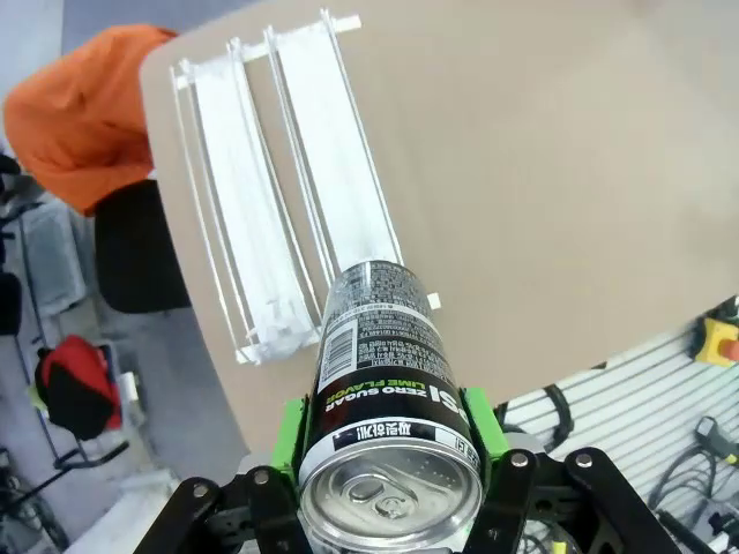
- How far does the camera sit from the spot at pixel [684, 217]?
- 18.3 in
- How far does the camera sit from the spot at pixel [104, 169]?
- 33.3 in
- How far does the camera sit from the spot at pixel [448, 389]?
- 5.1 in
